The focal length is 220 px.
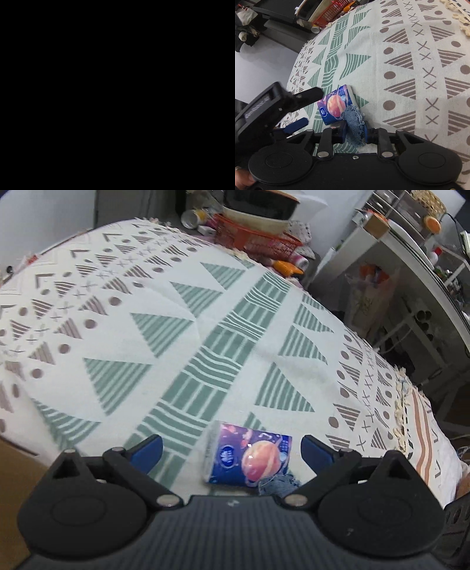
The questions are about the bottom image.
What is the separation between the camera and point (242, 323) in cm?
28.3

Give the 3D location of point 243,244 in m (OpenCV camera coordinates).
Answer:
(0.023, -0.284, 0.372)

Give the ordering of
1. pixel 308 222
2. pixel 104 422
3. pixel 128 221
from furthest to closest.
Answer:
pixel 308 222
pixel 128 221
pixel 104 422

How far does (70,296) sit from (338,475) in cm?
34.4

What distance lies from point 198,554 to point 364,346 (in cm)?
43.7

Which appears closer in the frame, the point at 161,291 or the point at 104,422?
the point at 104,422

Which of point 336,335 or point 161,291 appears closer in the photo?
point 161,291

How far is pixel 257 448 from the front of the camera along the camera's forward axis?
0.172m

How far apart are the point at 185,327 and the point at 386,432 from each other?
328mm

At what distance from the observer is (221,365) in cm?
24.0

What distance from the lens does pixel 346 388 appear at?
286 millimetres

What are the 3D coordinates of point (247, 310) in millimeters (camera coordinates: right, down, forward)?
(22, -107, 300)

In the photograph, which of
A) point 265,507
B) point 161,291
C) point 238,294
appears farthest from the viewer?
point 238,294

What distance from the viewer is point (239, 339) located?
26.6cm

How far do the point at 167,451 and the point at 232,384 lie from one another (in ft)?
0.317

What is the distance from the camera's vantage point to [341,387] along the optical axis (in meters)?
0.274

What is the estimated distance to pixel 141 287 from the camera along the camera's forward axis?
0.859ft

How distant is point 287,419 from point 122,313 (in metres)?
0.233

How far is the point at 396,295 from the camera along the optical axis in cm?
54.2

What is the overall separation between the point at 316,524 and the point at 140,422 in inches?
6.79

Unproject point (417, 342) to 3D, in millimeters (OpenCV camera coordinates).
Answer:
(807, -185, 688)

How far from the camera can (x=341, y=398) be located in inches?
10.50

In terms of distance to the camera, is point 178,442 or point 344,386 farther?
point 344,386
